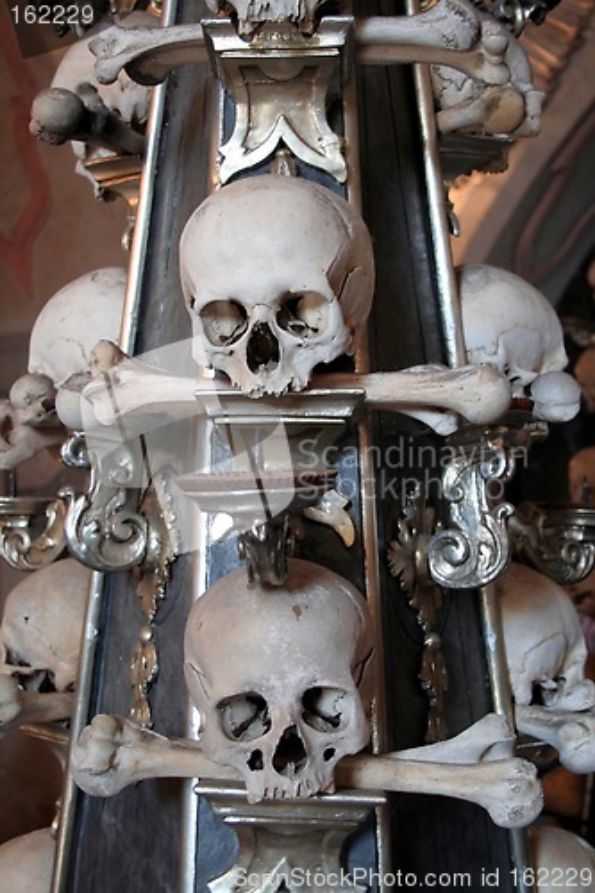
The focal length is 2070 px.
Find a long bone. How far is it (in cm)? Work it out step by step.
Position in the image: (390, 772)
Edges: (72, 754), (536, 783)
Span in pixels = sqrt((536 - 72)^2 + (783 - 754)^2) = 465 px
True span: about 35.3 cm
Depth = focal length * true span / span in pixels = 2070 * 35.3 / 465 = 157.1 cm
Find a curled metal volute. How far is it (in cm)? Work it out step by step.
Position in the image: (472, 518)
Edges: (463, 588), (486, 438)
Span in pixels = sqrt((486 - 463)^2 + (588 - 438)^2) = 152 px
True span: about 13.0 cm
Depth = focal length * true span / span in pixels = 2070 * 13.0 / 152 = 177.0 cm
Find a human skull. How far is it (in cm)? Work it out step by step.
Position in the image: (281, 677)
Edges: (284, 795), (290, 559)
Span in pixels = sqrt((290 - 284)^2 + (795 - 559)^2) = 236 px
True span: about 17.5 cm
Depth = focal length * true span / span in pixels = 2070 * 17.5 / 236 = 153.5 cm
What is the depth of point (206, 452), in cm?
176.7
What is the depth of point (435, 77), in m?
1.976
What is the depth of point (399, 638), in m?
1.764
